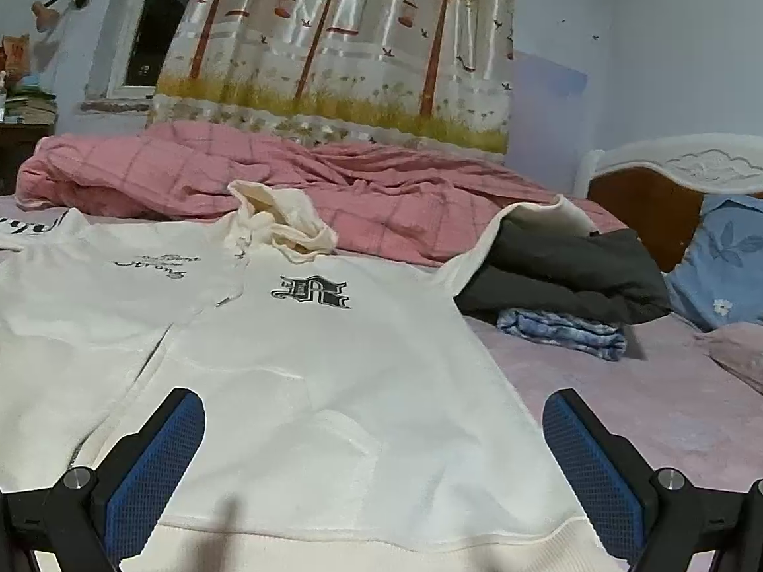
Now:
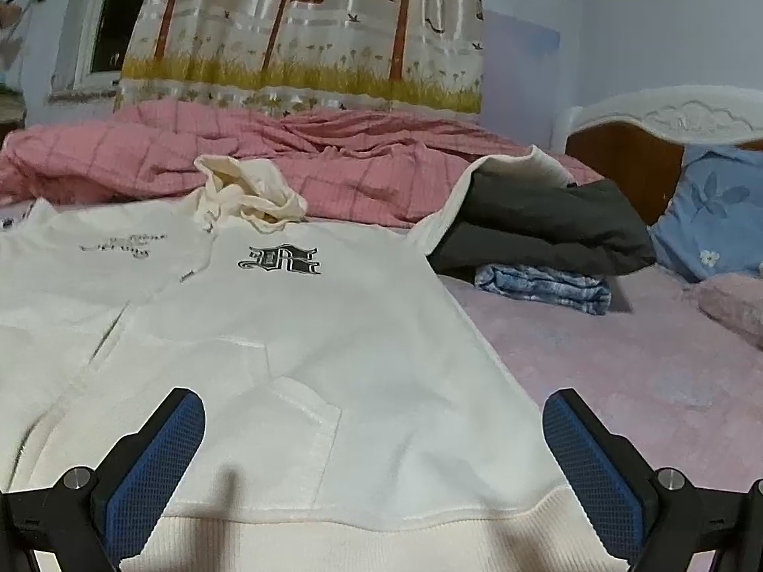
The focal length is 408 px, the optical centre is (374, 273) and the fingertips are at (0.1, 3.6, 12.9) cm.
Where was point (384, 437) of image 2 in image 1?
[420, 470]
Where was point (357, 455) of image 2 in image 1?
[395, 485]
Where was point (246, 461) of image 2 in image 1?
[295, 486]
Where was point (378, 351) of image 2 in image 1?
[410, 389]
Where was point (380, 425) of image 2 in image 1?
[417, 458]
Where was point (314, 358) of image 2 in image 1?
[351, 393]
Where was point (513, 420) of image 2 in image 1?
[532, 456]
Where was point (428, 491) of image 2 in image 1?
[457, 518]
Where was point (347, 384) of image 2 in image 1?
[383, 419]
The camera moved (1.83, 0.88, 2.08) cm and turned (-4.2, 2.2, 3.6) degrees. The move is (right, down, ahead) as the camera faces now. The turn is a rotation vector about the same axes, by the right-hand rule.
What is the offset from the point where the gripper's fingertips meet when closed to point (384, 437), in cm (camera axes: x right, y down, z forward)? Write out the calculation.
Same point in image 1: (420, 470)
Lens distortion: too large to triangulate
Depth by eye: about 19.7 cm
Right of the camera: about 0.5 cm
Down from the camera: about 8.4 cm
From the fingertips = (right, down, depth) - fingertips = (0.5, 8.4, 19.7) - (0.1, 3.6, 12.9) = (0.4, 4.8, 6.8) cm
Between the fingers? no
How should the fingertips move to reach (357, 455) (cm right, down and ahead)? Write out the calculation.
Same point in image 1: (395, 485)
Lens distortion: too large to triangulate
Depth by eye: about 18.0 cm
Right of the camera: about -0.8 cm
Down from the camera: about 8.7 cm
From the fingertips = (right, down, depth) - fingertips = (-0.8, 8.7, 18.0) - (0.1, 3.6, 12.9) = (-0.9, 5.1, 5.1) cm
Between the fingers? no
